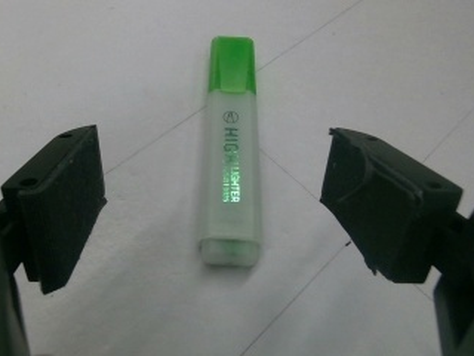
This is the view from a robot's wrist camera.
Operator: To grasp the green highlighter at [231, 156], what opening width is needed?
Robot: Roughly 2.4 cm
Operator: Looking at this photo, what's the depth of the green highlighter at [231, 156]?
Robot: Roughly 13.9 cm
